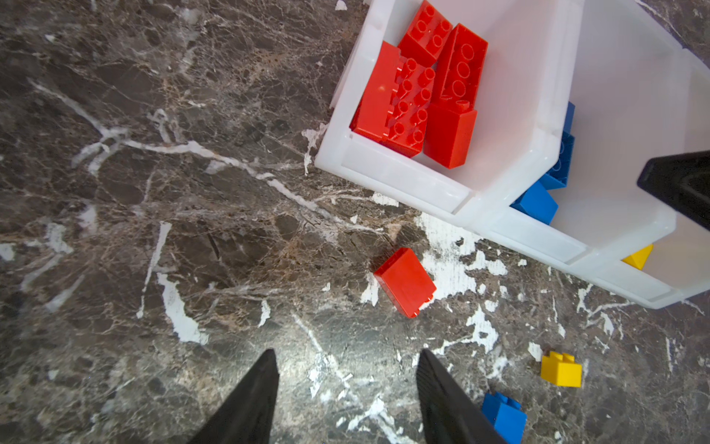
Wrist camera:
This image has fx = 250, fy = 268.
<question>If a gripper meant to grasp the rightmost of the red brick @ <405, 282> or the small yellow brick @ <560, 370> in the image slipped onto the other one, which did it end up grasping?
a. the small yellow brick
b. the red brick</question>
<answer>b. the red brick</answer>
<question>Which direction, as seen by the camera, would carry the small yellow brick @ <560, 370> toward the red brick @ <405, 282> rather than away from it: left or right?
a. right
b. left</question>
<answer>b. left</answer>
